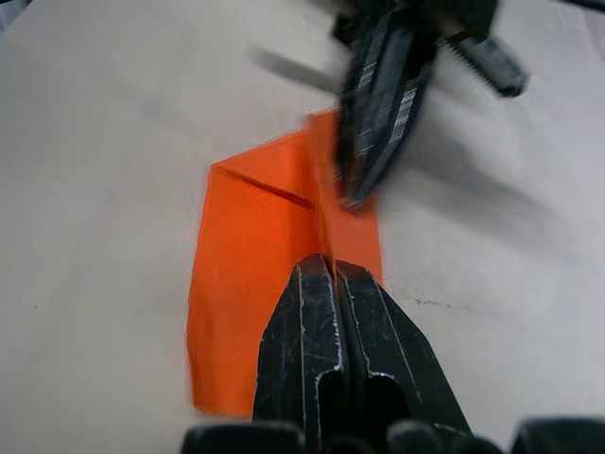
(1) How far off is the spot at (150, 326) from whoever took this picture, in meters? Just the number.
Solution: 0.100
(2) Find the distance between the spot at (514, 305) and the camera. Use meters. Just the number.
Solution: 0.154
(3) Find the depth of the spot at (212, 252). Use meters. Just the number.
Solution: 0.112
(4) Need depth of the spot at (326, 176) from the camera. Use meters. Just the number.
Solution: 0.134
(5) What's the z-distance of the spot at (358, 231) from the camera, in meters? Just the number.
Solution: 0.134
